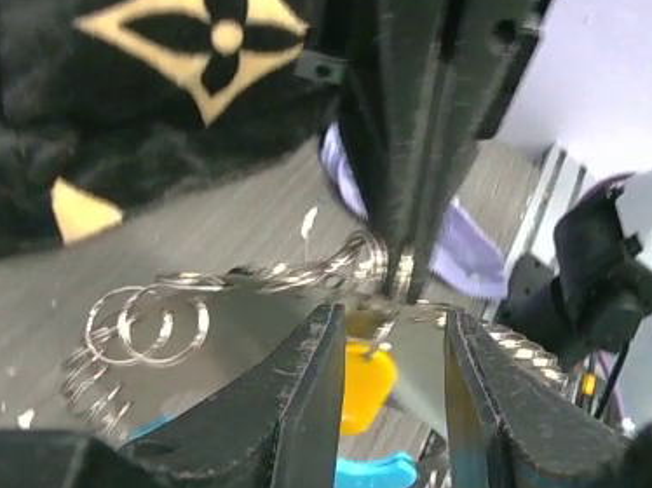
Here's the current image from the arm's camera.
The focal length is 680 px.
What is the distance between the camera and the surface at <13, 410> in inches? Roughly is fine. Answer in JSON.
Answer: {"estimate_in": 14}
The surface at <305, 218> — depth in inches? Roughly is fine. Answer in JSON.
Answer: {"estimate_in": 20}
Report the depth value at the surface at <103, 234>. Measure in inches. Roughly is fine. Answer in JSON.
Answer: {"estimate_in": 17}
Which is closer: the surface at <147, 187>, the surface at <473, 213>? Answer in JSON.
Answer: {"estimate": "surface at <147, 187>"}
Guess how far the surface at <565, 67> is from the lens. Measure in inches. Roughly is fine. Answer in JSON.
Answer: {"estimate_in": 28}
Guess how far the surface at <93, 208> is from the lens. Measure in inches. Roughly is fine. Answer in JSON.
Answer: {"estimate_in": 17}
